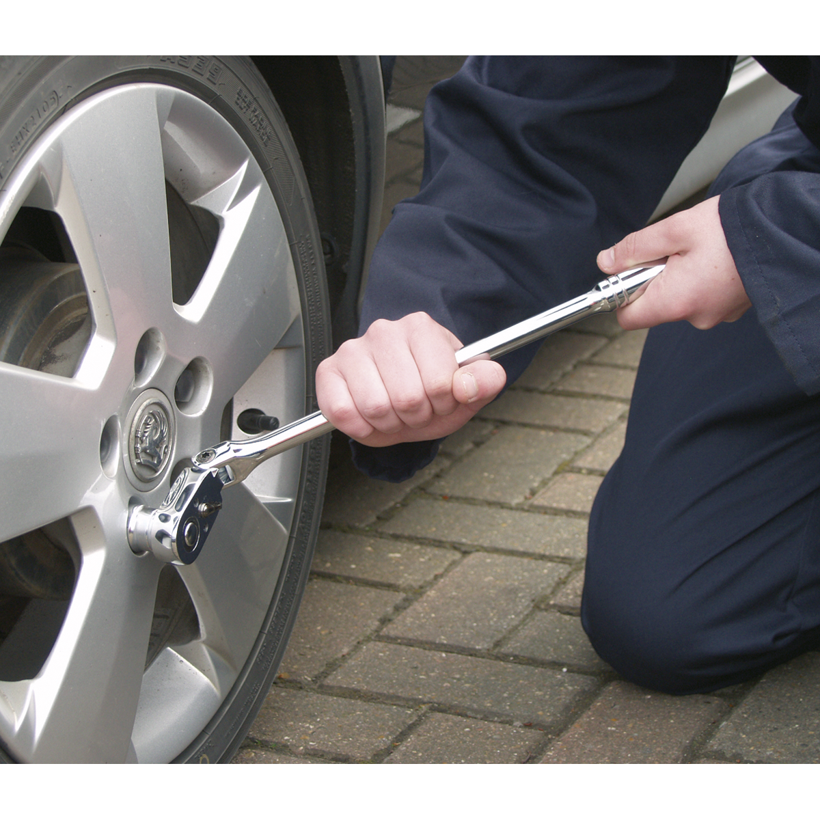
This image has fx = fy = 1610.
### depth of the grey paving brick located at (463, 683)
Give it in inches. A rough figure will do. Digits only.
47

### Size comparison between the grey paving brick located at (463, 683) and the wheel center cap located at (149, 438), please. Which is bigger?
grey paving brick

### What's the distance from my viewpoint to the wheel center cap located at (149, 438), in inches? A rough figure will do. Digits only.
38

